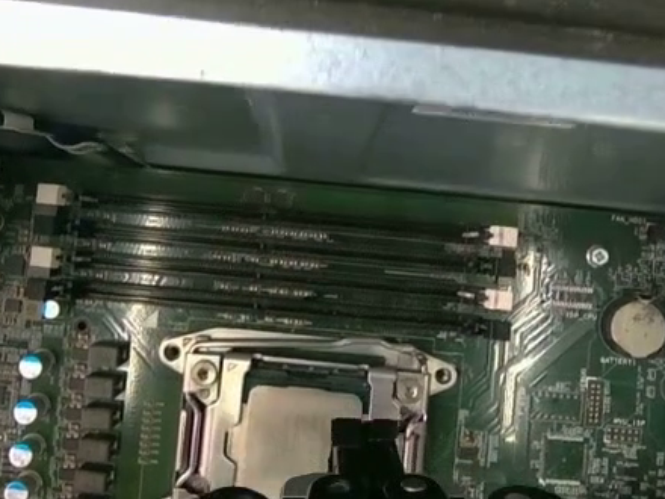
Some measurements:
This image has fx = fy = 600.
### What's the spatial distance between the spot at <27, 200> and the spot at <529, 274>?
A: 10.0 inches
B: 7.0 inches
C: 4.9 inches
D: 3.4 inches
B: 7.0 inches

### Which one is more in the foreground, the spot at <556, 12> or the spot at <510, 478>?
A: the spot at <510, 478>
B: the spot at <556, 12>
B: the spot at <556, 12>

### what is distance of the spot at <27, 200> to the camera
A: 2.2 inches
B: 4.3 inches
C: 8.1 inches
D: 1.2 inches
C: 8.1 inches

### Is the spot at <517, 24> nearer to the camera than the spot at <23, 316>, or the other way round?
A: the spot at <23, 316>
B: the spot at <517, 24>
B: the spot at <517, 24>

